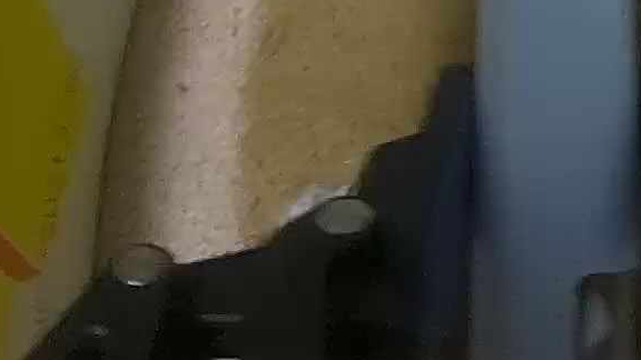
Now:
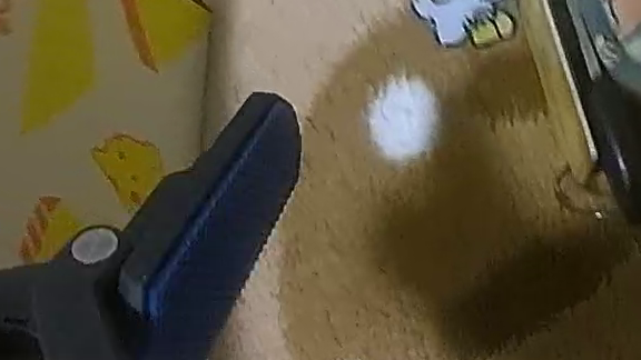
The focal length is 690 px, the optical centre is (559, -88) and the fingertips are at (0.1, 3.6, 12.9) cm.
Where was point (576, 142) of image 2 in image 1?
out of view
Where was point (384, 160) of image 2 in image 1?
out of view
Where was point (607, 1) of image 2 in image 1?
out of view
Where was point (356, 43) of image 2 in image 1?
out of view
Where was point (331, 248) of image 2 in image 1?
[333, 38]
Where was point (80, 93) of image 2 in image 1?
out of view
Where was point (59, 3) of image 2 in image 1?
out of view
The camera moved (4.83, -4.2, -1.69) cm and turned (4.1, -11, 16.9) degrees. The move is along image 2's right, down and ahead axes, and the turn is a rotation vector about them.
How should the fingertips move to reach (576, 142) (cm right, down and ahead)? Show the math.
Same point in image 1: out of view, so can't triangulate
Depth ≈ 13.9 cm
Right of the camera ≈ 0.3 cm
Down from the camera ≈ 4.8 cm
From the fingertips = (right, down, depth) - fingertips = (0.3, 4.8, 13.9) - (0.1, 3.6, 12.9) = (0.2, 1.2, 1.0) cm
Between the fingers? maybe
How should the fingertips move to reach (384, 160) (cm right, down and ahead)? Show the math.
Same point in image 1: out of view, so can't triangulate
Depth ≈ 16.2 cm
Right of the camera ≈ -4.4 cm
Down from the camera ≈ 6.3 cm
From the fingertips = (right, down, depth) - fingertips = (-4.4, 6.3, 16.2) - (0.1, 3.6, 12.9) = (-4.5, 2.7, 3.3) cm
Between the fingers? no
